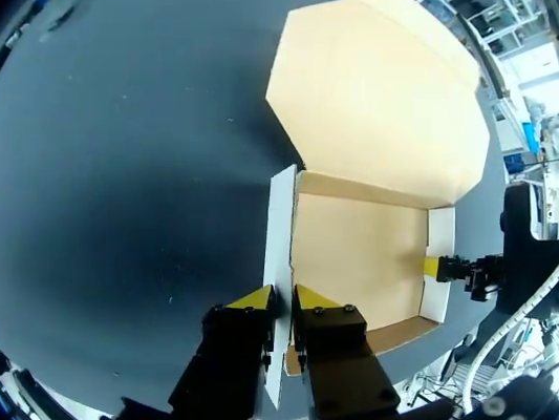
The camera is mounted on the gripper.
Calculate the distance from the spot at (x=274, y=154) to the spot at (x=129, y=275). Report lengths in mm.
roughly 155 mm

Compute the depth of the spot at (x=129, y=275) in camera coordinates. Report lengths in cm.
roughly 14.1 cm

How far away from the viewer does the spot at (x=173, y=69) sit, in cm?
roughly 15.6 cm

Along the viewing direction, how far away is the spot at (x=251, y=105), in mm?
roughly 175 mm

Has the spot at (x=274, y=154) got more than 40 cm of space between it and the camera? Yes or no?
no

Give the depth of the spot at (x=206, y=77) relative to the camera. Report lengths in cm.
roughly 16.5 cm

